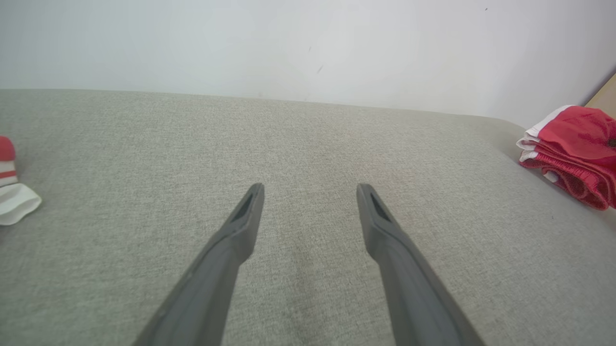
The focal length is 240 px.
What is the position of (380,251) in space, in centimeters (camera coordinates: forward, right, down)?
(7.6, 2.4, 2.8)

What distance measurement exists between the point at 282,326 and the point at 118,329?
0.070 m

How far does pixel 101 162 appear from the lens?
0.159m

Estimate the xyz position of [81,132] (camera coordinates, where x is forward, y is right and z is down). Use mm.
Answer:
(180, -178, -26)

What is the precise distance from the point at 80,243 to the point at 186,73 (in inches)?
14.20

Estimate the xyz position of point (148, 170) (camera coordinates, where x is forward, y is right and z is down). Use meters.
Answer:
(0.162, -0.110, 0.004)

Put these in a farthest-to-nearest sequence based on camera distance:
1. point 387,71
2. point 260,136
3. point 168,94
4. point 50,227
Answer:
1. point 387,71
2. point 168,94
3. point 260,136
4. point 50,227

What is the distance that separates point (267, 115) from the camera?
270 mm

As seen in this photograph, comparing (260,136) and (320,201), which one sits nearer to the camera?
(320,201)

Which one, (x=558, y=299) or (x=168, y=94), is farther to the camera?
(x=168, y=94)

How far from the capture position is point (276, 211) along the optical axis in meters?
0.158

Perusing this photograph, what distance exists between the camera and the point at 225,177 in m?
0.172

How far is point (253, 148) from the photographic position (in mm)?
206

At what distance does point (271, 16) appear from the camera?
39.0 cm

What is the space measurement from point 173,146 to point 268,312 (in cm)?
14.5

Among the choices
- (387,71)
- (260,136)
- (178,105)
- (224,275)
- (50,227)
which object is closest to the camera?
(224,275)

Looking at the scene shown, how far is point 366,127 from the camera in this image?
0.300 metres

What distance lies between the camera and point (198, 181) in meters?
0.164

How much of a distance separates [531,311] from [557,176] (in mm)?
273

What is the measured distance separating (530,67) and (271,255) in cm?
95.5

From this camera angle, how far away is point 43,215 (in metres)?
0.122

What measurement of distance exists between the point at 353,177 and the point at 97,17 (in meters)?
0.418

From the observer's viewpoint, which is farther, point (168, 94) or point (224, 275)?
point (168, 94)
